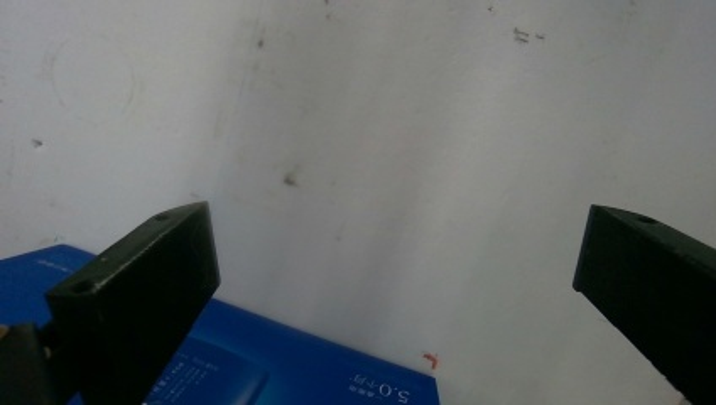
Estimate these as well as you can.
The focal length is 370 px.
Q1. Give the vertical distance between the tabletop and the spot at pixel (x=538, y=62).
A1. Its height is 0.0 centimetres.

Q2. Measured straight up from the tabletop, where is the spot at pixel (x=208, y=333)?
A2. Its height is 2.7 centimetres.

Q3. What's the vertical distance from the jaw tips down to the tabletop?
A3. The drop is 9.2 centimetres.

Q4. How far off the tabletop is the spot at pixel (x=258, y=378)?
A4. Its height is 4.4 centimetres.

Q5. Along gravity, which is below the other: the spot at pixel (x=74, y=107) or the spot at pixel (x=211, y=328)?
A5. The spot at pixel (x=74, y=107) is lower.

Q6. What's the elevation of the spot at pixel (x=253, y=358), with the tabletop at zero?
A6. It's 3.3 centimetres up.

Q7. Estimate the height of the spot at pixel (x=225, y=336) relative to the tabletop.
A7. Its height is 2.5 centimetres.

